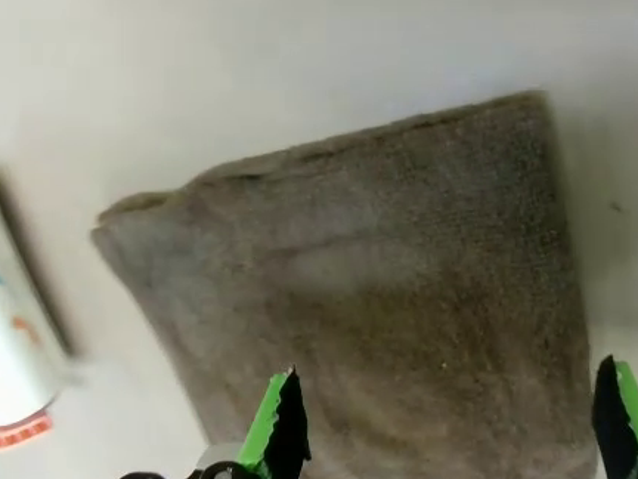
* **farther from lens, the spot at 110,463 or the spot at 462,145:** spot at 110,463
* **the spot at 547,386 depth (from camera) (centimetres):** 15.3
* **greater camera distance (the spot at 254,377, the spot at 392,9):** spot at 254,377
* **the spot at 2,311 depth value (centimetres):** 20.6
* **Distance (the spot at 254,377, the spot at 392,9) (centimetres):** 13.7
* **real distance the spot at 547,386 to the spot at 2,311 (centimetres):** 21.5
